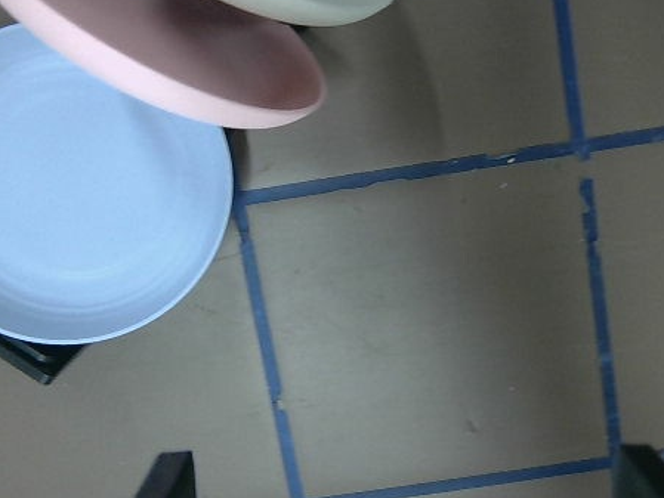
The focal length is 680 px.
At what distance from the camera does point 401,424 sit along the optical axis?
51.2 cm

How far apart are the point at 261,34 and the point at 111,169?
0.493ft

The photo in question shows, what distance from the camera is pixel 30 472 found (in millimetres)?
530

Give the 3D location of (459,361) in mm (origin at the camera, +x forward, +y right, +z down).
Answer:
(499, 92, 81)

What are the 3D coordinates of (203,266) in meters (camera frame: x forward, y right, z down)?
(0.433, -0.081, 0.011)

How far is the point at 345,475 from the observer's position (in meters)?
0.523

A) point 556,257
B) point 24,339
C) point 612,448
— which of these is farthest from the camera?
point 612,448

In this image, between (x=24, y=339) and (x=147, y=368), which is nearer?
(x=24, y=339)

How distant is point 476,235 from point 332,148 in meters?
0.118

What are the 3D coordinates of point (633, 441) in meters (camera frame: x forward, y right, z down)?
(0.511, 0.224, 0.143)

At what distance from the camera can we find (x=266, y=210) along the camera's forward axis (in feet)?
1.566

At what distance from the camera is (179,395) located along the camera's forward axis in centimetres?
51.2

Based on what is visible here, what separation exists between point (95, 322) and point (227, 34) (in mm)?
209

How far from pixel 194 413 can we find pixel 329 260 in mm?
153

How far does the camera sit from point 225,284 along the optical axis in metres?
0.491

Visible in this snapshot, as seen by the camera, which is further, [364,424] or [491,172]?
[364,424]

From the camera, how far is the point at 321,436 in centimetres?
51.6

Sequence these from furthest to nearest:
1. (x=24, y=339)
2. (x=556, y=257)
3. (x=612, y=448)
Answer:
(x=612, y=448)
(x=556, y=257)
(x=24, y=339)

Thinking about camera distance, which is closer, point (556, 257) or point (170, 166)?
point (170, 166)

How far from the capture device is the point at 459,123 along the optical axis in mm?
460

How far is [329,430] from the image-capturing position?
515mm

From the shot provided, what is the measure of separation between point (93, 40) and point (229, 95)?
0.061 meters

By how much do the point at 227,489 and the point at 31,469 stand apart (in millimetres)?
148
